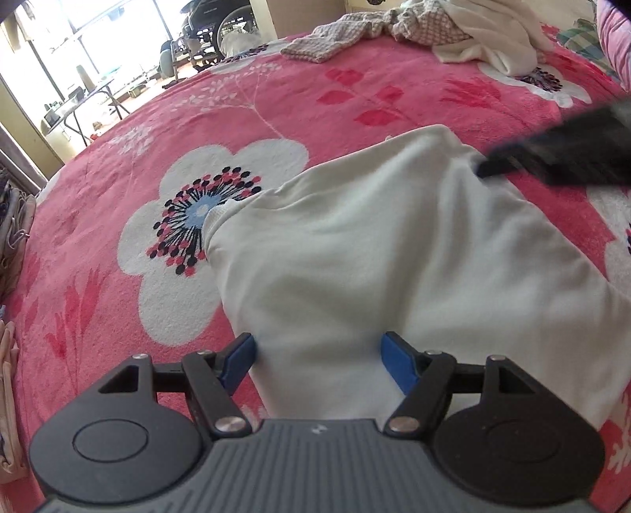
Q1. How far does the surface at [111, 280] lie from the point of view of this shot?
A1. 26.3 cm.

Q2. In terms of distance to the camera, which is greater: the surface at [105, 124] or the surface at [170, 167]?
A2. The surface at [105, 124].

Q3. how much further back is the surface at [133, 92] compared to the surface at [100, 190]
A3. 167.6 cm.

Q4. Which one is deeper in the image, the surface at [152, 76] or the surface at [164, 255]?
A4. The surface at [152, 76].

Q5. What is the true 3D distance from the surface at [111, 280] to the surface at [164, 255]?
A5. 7.7 cm.

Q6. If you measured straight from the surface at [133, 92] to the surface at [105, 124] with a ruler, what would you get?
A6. 40.3 cm.

